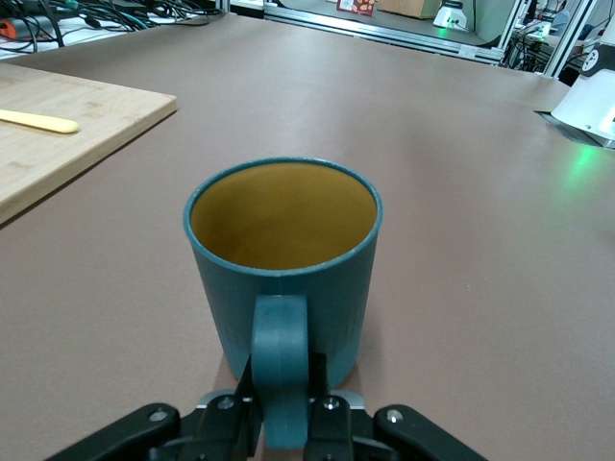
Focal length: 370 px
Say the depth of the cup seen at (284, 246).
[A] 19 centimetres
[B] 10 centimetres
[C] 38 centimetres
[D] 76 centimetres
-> [A] 19 centimetres
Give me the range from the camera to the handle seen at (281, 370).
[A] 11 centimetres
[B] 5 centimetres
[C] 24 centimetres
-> [A] 11 centimetres
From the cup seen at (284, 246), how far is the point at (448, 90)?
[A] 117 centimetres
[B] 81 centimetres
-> [B] 81 centimetres
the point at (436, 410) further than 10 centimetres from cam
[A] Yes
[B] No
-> [A] Yes
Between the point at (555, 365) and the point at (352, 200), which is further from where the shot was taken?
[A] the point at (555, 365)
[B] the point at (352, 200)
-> [A] the point at (555, 365)
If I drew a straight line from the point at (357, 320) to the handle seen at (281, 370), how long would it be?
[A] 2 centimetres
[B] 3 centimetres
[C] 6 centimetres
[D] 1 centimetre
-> [C] 6 centimetres
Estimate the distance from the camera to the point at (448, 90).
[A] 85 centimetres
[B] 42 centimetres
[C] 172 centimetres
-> [A] 85 centimetres
